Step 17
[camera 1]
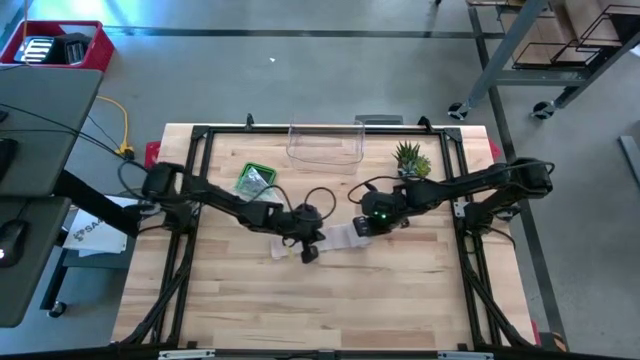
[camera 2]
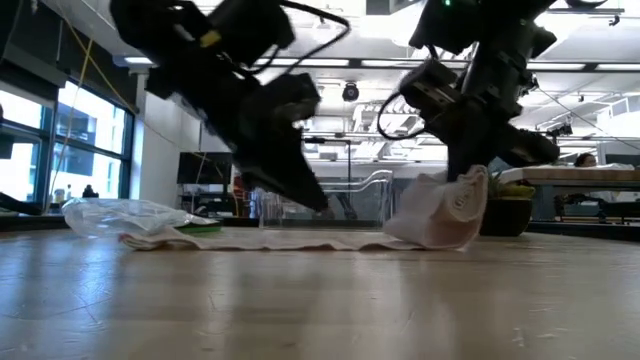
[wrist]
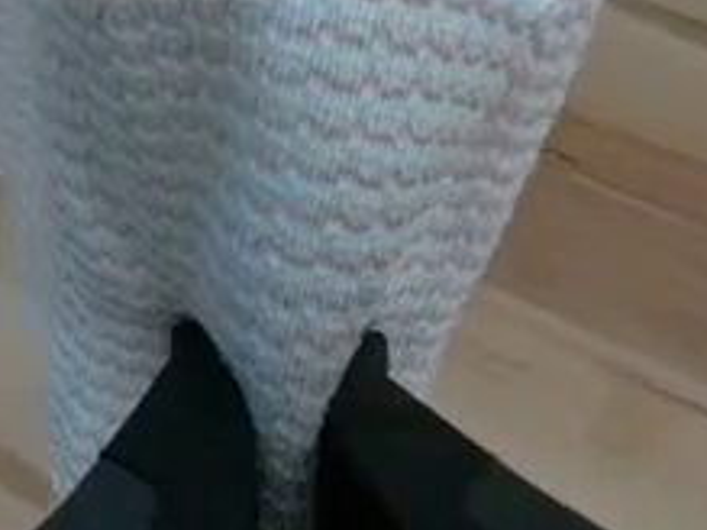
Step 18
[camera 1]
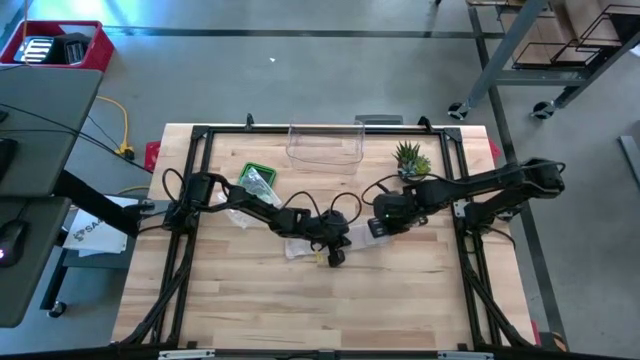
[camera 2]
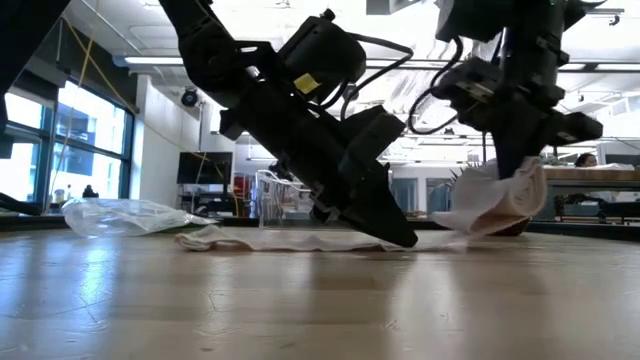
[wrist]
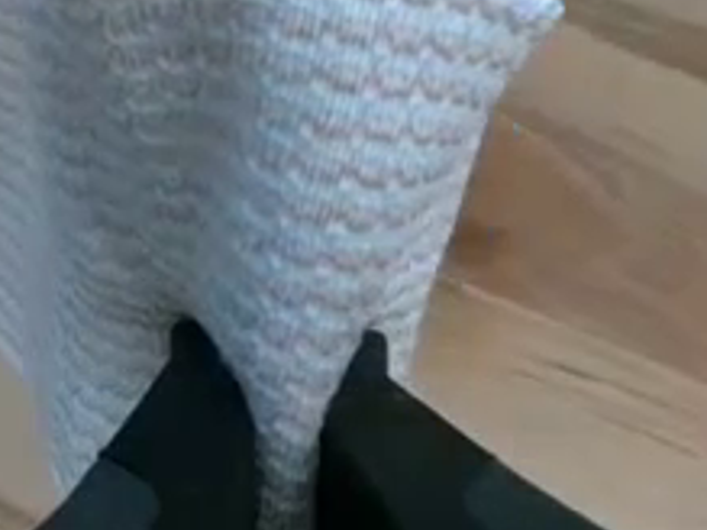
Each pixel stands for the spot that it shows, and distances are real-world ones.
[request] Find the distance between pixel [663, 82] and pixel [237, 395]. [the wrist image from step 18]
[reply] Just about 3.8 inches.
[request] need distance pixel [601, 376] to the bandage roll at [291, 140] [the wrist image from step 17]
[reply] About 3.5 inches apart.
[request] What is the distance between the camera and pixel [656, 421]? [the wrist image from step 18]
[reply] It's 7.2 inches away.
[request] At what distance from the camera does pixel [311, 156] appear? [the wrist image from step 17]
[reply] Roughly 3.5 inches from the viewpoint.
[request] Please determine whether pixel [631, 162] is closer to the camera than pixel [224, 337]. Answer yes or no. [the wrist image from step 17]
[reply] No
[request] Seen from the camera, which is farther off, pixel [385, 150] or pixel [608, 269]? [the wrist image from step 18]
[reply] Pixel [608, 269] is the more distant one.
